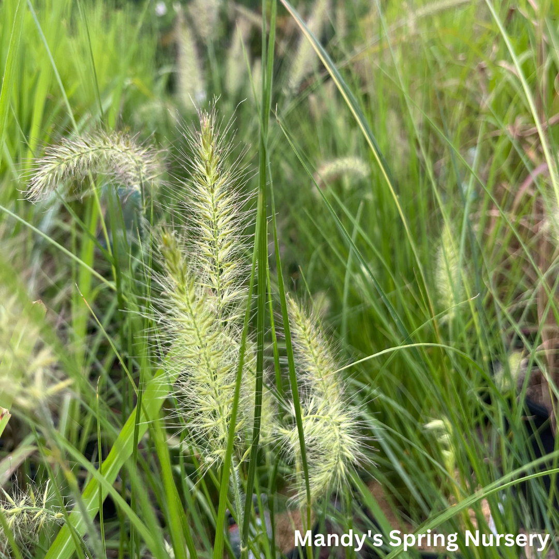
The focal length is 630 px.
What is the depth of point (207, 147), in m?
0.20
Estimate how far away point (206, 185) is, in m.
0.21
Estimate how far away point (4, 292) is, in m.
0.17
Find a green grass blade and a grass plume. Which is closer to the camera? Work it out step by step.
Green grass blade: at (290, 362), depth ≈ 20.5 cm
Grass plume: at (321, 411), depth ≈ 24.5 cm
Depths: 20.5 < 24.5
Closer: green grass blade
